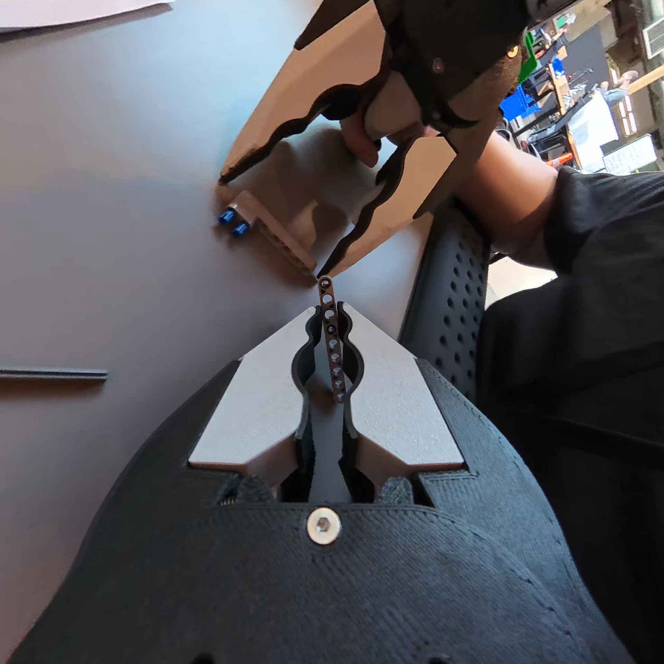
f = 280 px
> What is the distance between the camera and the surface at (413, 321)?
About 22.1 centimeters
